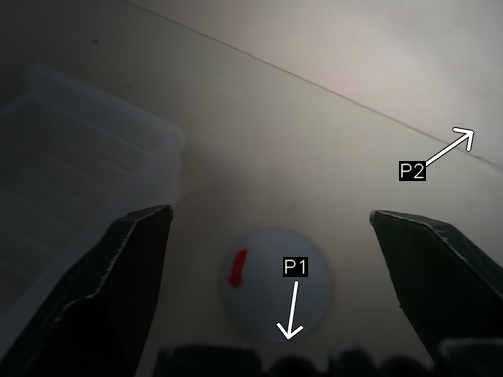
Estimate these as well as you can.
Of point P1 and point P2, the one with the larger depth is point P2.
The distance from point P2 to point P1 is 0.305 metres.
